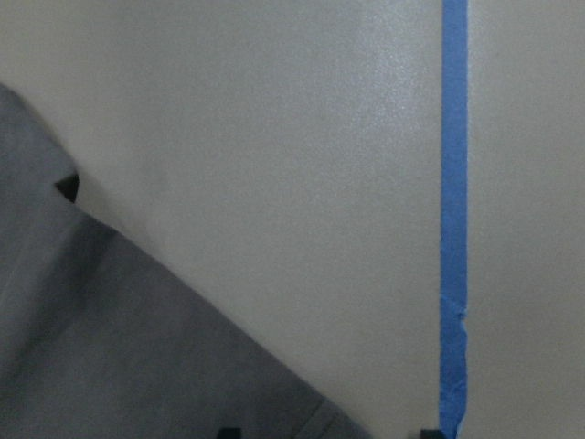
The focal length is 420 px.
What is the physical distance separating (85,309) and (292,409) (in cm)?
8.7

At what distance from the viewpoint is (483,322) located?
0.16 meters

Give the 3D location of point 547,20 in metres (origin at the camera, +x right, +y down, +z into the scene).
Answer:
(0.103, -0.081, 0.171)

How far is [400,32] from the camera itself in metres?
0.17

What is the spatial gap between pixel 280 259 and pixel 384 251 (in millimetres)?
40

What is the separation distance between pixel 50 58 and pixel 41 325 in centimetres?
10.9

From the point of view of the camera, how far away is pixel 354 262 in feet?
0.53

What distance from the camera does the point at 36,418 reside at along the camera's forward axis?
0.16 m

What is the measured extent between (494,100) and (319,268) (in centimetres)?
9.6

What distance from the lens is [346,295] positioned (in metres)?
0.16

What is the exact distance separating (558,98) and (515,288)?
0.08 meters

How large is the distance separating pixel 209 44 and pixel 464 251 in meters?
0.13

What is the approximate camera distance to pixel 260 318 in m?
0.16

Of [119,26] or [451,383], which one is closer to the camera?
[451,383]

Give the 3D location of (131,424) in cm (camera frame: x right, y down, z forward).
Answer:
(-6.0, 7.7, 15.7)

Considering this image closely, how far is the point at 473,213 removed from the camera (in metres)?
0.16

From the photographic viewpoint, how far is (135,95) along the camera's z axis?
174mm

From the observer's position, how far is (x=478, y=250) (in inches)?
6.29

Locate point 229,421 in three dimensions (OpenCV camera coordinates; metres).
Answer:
(-0.023, 0.074, 0.155)
